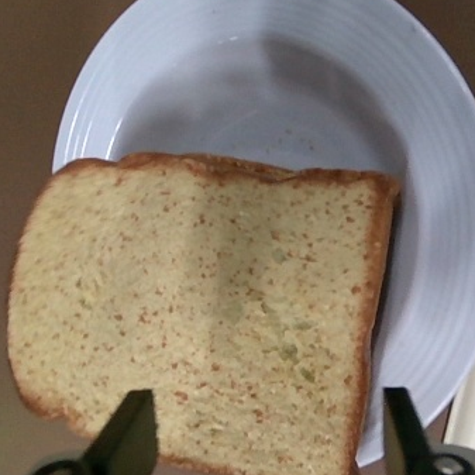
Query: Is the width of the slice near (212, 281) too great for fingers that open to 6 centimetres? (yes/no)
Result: Yes
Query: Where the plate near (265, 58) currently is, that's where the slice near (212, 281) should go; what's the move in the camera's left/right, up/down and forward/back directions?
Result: Right: 1.6 centimetres / up: 9.0 centimetres / forward: 4.1 centimetres
